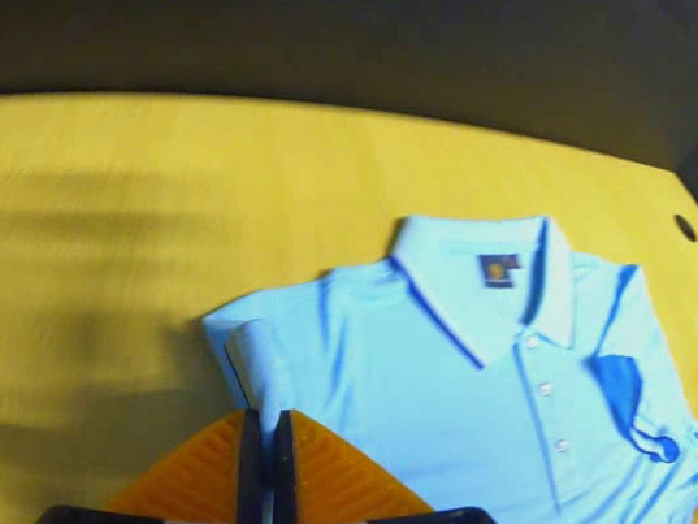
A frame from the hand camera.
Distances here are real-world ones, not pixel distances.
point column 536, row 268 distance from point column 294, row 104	10 inches
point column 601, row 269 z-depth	13 inches
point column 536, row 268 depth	12 inches
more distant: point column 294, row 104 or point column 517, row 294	point column 294, row 104
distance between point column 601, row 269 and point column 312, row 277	11 inches
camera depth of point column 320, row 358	8 inches
